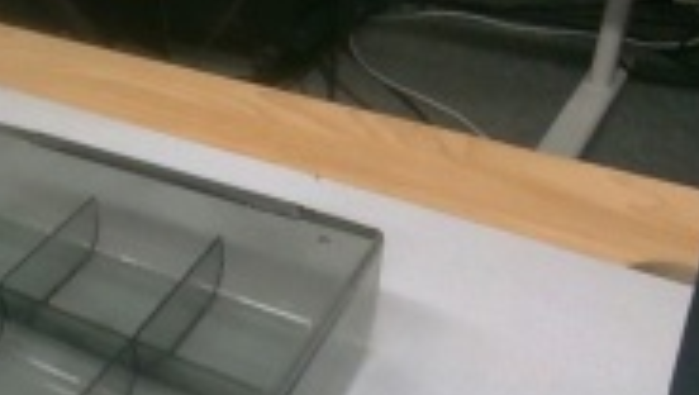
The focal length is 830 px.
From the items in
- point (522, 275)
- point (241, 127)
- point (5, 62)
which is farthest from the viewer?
point (5, 62)

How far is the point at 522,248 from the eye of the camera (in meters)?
0.35

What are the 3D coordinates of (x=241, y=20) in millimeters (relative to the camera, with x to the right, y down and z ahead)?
(-218, -349, 1629)

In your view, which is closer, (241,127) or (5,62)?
(241,127)

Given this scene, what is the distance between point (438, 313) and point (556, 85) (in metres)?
1.53

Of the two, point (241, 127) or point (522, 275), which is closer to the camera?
point (522, 275)

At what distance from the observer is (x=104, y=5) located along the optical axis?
1.61 metres

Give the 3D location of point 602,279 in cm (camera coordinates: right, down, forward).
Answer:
(9.3, 3.1, 33.9)

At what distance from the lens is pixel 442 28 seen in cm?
197.8

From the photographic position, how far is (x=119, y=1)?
1642mm

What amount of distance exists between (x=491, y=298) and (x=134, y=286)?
0.14 metres

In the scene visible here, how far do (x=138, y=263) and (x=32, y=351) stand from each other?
0.190 ft

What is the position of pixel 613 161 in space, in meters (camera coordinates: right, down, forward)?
(0.447, -0.062, 1.559)

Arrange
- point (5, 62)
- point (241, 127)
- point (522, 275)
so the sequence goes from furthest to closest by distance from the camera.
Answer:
1. point (5, 62)
2. point (241, 127)
3. point (522, 275)

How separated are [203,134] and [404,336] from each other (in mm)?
192

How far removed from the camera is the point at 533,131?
5.343ft

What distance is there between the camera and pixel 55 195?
12.56 inches

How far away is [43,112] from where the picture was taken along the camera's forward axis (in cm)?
42.6

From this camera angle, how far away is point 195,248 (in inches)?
12.10

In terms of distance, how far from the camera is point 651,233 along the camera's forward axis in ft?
1.30

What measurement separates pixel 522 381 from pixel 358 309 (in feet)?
0.21

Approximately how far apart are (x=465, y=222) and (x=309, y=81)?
4.637ft
